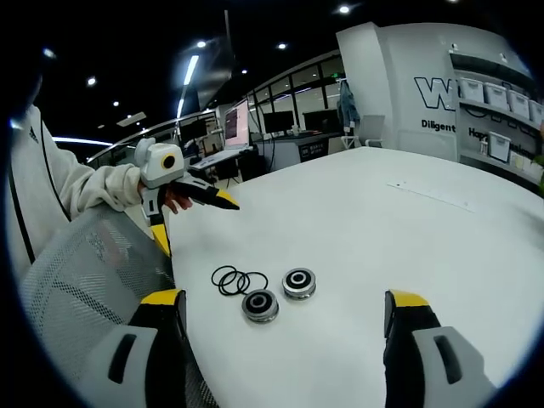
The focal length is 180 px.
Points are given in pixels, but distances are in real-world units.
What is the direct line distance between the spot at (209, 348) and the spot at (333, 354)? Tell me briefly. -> 13.4 centimetres or so.
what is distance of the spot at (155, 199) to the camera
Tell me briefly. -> Depth: 23.5 centimetres.
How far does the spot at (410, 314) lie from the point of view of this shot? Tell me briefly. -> It's 6.1 centimetres away.
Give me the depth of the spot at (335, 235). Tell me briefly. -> It's 30.3 centimetres away.
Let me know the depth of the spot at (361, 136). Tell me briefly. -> Estimated at 216.0 centimetres.
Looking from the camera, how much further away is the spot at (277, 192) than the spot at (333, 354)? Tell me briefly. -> Around 41.0 centimetres, I think.
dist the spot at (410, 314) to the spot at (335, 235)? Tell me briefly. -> ~24.4 centimetres
